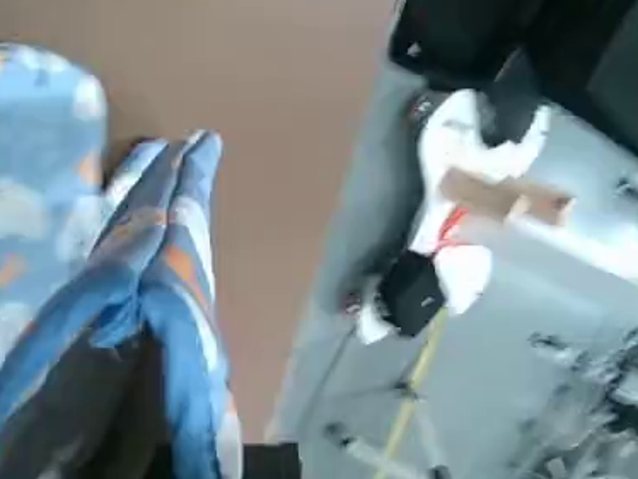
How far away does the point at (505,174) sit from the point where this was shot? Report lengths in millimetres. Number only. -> 2381
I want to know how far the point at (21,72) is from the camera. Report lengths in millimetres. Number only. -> 329
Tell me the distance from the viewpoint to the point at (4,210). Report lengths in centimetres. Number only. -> 35
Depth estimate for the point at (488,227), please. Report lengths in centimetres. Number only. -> 219
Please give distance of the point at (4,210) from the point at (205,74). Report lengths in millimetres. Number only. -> 164
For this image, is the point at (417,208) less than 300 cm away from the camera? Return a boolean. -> true
